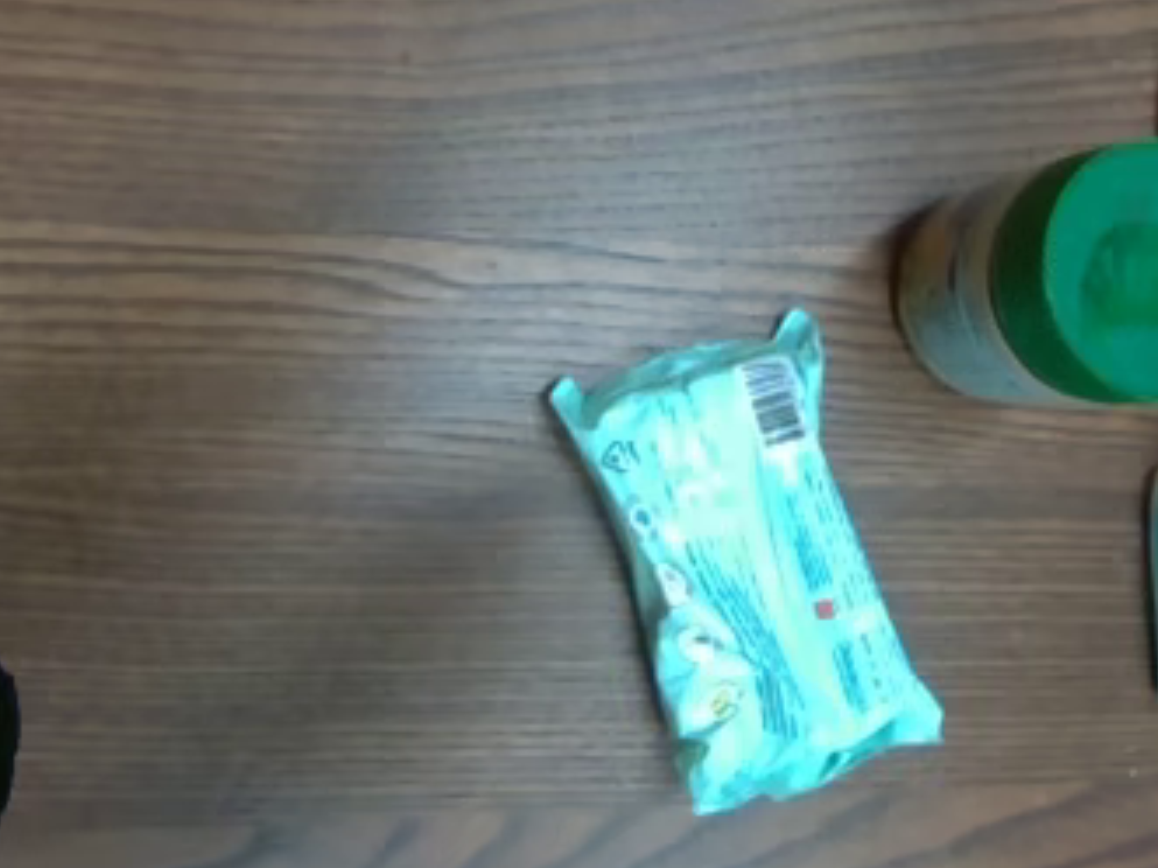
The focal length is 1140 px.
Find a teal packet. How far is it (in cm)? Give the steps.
Location: (792, 694)
Edges: (679, 353), (819, 786)
Size in pixels = sqrt((819 - 679)**2 + (786 - 353)**2) = 455 px
True size ~ 12.6 cm
Depth = focal length * true size / size in pixels = 1140 * 12.6 / 455 = 31.6 cm
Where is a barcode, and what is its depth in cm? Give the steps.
Location: (767, 372)
Edges: (763, 358), (788, 441)
Size in pixels = sqrt((788 - 763)**2 + (441 - 358)**2) = 87 px
True size ~ 2.4 cm
Depth = focal length * true size / size in pixels = 1140 * 2.4 / 87 = 31.4 cm
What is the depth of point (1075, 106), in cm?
37.2
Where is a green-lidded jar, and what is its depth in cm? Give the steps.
Location: (1086, 278)
Edges: (1079, 155), (1092, 400)
Size in pixels = sqrt((1092 - 1079)**2 + (400 - 155)**2) = 245 px
True size ~ 6.0 cm
Depth = focal length * true size / size in pixels = 1140 * 6.0 / 245 = 27.9 cm
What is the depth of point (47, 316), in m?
0.307
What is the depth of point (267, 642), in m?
0.312
